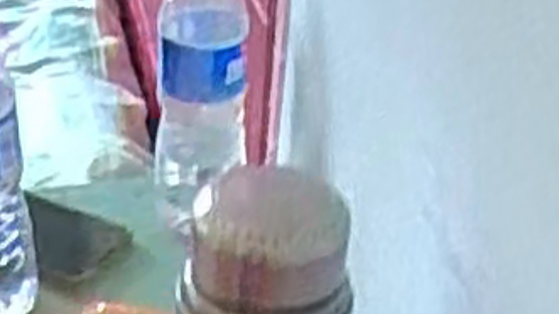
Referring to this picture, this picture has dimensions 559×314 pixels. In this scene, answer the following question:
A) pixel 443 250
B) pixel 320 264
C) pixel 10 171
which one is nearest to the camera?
pixel 320 264

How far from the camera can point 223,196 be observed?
497 mm

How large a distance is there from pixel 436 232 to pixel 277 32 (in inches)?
11.53

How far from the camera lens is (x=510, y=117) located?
0.54 m

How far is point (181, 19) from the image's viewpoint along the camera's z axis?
0.82m

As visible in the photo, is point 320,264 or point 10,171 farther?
point 10,171

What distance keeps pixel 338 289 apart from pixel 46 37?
3.526ft

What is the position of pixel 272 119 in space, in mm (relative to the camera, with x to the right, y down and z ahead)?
(-5, -27, 858)

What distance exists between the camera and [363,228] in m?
0.64

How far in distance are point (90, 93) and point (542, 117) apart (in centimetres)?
95.5

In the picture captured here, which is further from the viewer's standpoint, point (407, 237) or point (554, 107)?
point (407, 237)

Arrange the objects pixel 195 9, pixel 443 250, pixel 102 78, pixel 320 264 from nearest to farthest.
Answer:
pixel 320 264 → pixel 443 250 → pixel 195 9 → pixel 102 78

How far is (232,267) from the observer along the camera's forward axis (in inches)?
19.05

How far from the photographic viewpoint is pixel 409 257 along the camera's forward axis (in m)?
0.58

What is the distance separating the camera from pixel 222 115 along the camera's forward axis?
811mm

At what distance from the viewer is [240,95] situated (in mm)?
818

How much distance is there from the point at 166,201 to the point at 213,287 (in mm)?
359

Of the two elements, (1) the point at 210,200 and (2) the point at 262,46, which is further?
(2) the point at 262,46

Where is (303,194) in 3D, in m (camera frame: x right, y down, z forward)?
(0.009, 0.016, 0.477)

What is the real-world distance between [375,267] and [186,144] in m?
0.25

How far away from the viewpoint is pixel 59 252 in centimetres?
92.7

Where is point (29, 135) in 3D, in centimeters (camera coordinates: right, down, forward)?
(-28.2, -2.4, 130.6)

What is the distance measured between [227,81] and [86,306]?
0.605 feet
